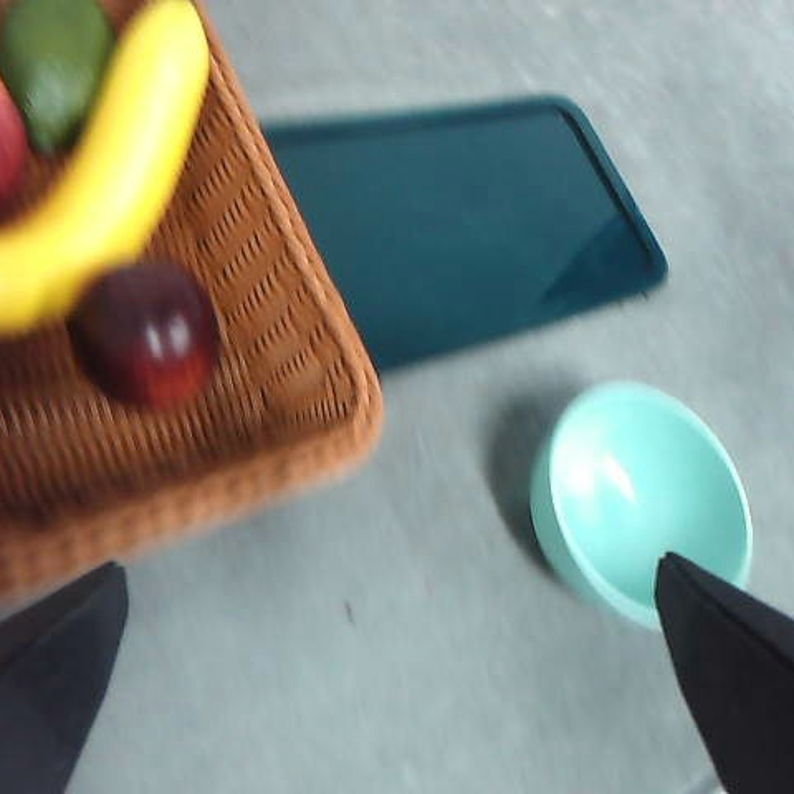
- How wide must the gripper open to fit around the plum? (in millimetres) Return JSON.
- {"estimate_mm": 58}
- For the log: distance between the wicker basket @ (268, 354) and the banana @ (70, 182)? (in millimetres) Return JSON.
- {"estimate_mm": 115}
